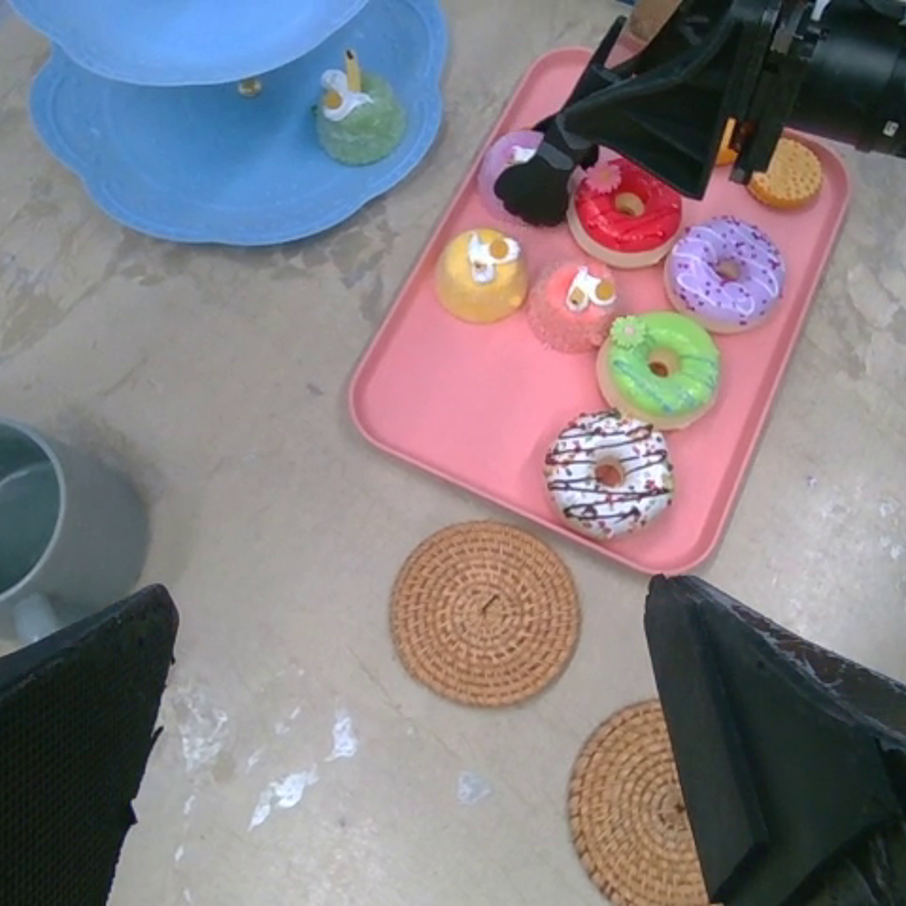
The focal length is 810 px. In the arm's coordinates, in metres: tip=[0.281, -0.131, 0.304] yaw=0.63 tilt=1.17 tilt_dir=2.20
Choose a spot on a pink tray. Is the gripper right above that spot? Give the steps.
Pink tray: pixel (467, 391)
Where the gripper would land: (446, 692)
Gap right in the image ≈ 0.010 m
Gap up in the image ≈ 0.167 m
Image right, in the arm's axes = (cos(yaw), sin(yaw)) = (cos(0.63), sin(0.63)) = (0.808, 0.589)
Image up, in the arm's axes = (-sin(yaw), cos(yaw)) = (-0.589, 0.808)
Move = gap right · image right + gap up · image up = 0.010 · (0.808, 0.589) + 0.167 · (-0.589, 0.808) = (-0.090, 0.141) m
Target = tip + move = (0.281, -0.131) + (-0.090, 0.141) = (0.191, 0.010) m
Length of the move = √((-0.090)² + 0.141²) = 0.167 m
Lined up (within 0.02 m)? 0.167 ≥ 0.02, so no
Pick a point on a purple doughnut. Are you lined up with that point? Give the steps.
Purple doughnut: pixel (721, 301)
Where the gripper would land: (446, 692)
Gap right in the image ≈ 0.154 m
Gap up in the image ≈ 0.212 m
Image right, in the arm's axes = (cos(yaw), sin(yaw)) = (cos(0.63), sin(0.63)) = (0.808, 0.589)
Image up, in the arm's axes = (-sin(yaw), cos(yaw)) = (-0.589, 0.808)
Move = gap right · image right + gap up · image up = 0.154 · (0.808, 0.589) + 0.212 · (-0.589, 0.808) = (0.000, 0.262) m
Target = tip + move = (0.281, -0.131) + (0.000, 0.262) = (0.281, 0.131) m
Length of the move = √(0.000² + 0.262²) = 0.262 m
Lined up (within 0.02 m)? 0.262 ≥ 0.02, so no
